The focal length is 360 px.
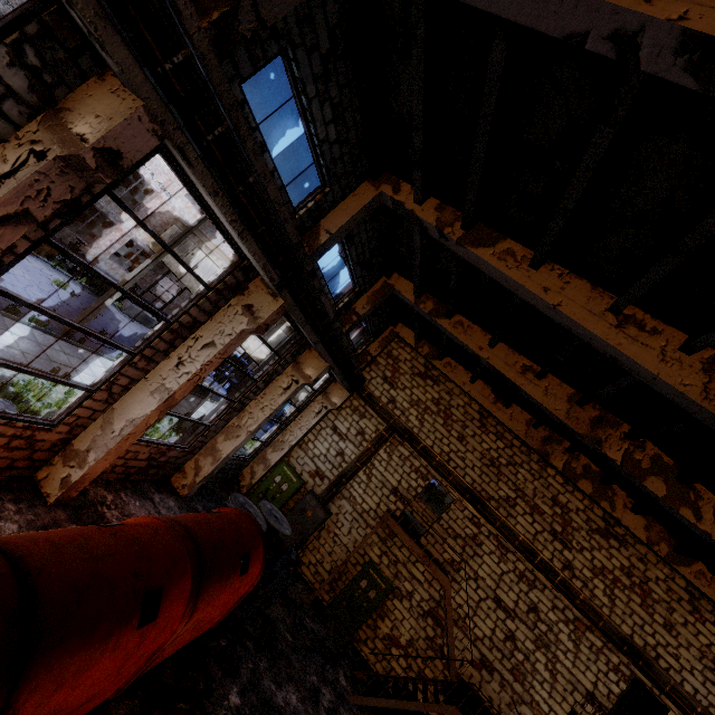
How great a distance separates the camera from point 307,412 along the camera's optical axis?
16.3m

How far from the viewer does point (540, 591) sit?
13.1m

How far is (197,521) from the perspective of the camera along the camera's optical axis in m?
7.15

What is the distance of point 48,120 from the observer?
407cm

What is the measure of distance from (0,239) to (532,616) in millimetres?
17264

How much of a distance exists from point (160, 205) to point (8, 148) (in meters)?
25.1

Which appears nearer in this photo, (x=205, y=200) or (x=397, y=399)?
(x=205, y=200)

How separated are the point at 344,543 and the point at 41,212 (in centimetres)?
1435

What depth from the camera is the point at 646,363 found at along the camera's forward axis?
255 inches

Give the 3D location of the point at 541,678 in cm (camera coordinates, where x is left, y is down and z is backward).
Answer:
(-631, 1103, -1227)

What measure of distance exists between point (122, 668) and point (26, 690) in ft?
5.91

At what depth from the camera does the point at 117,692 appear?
550cm

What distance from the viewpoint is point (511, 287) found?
25.3 ft

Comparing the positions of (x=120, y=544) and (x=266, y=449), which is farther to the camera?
(x=266, y=449)

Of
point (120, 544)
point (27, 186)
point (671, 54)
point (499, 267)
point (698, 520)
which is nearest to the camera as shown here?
point (671, 54)

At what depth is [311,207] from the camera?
818 centimetres

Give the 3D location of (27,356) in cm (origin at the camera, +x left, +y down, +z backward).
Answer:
(1091, -2, -1181)

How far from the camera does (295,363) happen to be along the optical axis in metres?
12.5

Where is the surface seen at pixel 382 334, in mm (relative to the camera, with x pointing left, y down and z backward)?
(-1198, -1091, -17031)

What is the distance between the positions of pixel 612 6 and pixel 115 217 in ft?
92.8

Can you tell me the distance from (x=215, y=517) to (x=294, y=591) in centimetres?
684

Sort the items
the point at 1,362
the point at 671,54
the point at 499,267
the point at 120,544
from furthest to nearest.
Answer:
the point at 499,267
the point at 1,362
the point at 120,544
the point at 671,54

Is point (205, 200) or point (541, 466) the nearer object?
point (205, 200)
